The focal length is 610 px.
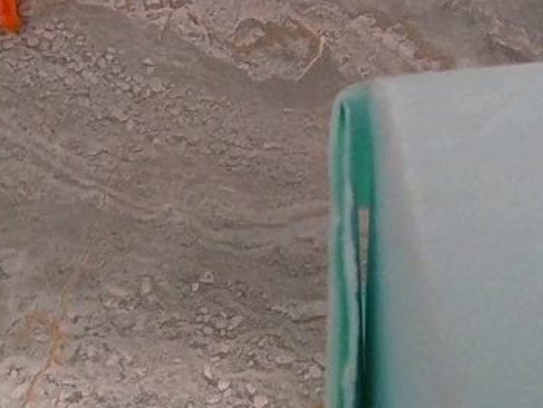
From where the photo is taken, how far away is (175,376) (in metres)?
0.15

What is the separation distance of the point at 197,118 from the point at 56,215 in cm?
3.9

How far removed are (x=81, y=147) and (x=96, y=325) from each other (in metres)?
0.04

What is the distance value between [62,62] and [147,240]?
46mm

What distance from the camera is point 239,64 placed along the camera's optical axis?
0.15 meters

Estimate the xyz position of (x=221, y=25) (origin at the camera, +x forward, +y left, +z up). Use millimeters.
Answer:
(153, 12, 44)

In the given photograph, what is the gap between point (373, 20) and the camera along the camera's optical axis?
0.510ft

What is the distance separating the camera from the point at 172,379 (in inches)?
5.73

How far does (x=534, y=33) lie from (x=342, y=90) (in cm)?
5.7

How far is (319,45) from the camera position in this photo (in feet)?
0.51

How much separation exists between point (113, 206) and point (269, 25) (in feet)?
0.19

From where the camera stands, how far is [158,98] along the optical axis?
15.1 centimetres

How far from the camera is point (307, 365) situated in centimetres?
14.7

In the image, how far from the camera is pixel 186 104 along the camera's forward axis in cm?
15.1

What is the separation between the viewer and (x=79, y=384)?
0.14 m

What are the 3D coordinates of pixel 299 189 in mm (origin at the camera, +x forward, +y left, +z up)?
(151, -7, 4)

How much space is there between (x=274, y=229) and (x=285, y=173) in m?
0.01

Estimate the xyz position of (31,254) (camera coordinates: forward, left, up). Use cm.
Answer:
(14.6, 5.4, -1.1)
